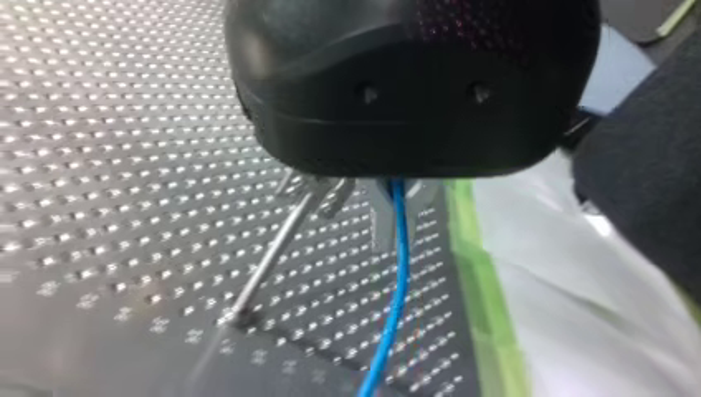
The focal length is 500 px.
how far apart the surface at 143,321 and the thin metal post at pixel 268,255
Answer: 0.079 m
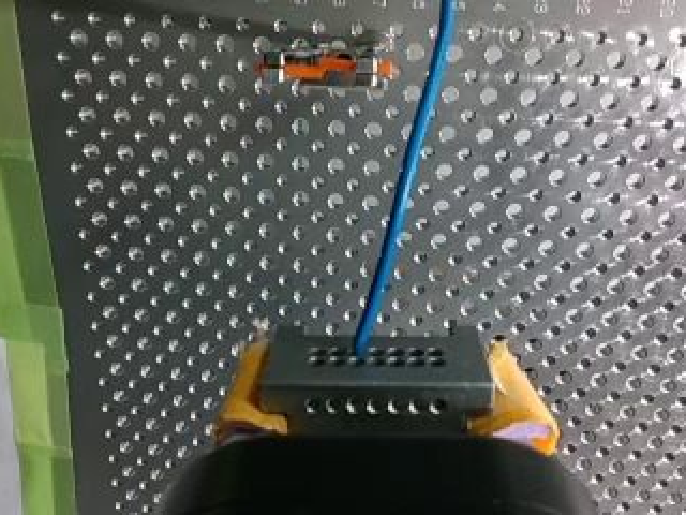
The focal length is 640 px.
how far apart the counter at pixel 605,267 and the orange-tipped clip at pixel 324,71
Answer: 0.238 m
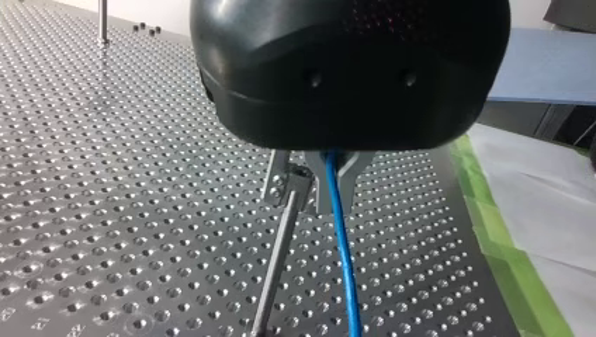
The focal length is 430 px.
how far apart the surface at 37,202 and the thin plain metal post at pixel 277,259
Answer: 0.211 m
